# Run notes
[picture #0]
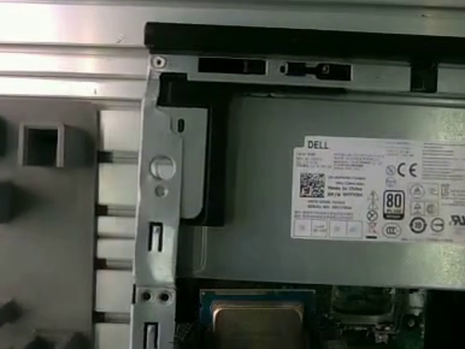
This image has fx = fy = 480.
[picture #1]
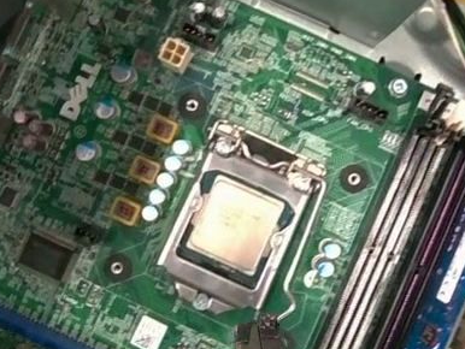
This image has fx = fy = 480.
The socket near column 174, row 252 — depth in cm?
Approx. 19.5 centimetres
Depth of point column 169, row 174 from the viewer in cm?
Approx. 19.8 centimetres
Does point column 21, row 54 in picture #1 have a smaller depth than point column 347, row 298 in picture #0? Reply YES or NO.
YES
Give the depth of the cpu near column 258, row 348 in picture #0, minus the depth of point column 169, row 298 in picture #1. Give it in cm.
-5.0 centimetres
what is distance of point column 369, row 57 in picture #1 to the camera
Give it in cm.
Approx. 21.3 centimetres
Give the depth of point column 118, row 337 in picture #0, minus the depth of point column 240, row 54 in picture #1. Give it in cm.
15.4 centimetres
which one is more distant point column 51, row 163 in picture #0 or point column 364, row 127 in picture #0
Point column 51, row 163 in picture #0
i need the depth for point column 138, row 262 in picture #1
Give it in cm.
Approx. 20.3 centimetres
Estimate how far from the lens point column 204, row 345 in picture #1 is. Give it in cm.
Approx. 20.2 centimetres
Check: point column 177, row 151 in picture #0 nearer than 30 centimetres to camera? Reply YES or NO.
YES
